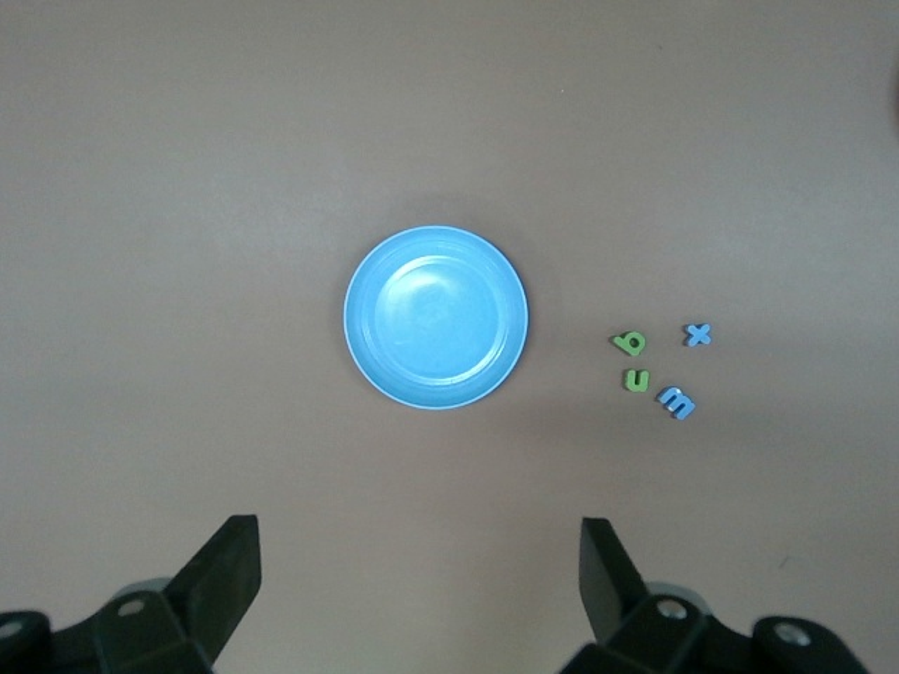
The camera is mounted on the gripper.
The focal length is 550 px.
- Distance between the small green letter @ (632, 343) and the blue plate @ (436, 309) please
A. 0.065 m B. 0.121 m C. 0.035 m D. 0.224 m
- D
